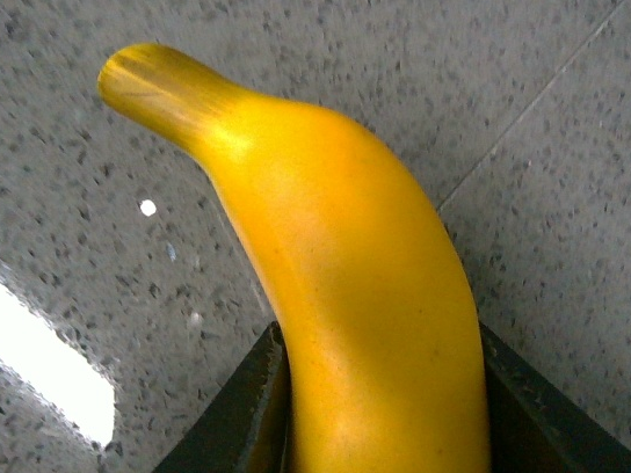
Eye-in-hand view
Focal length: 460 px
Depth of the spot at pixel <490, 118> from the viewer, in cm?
around 12.8 centimeters
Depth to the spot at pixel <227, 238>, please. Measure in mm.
around 110 millimeters
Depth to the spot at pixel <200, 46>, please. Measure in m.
around 0.114 meters
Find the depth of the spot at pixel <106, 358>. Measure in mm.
around 102 millimeters
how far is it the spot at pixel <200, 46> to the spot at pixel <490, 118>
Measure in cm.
around 8.0 centimeters
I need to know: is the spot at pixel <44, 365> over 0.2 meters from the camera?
no
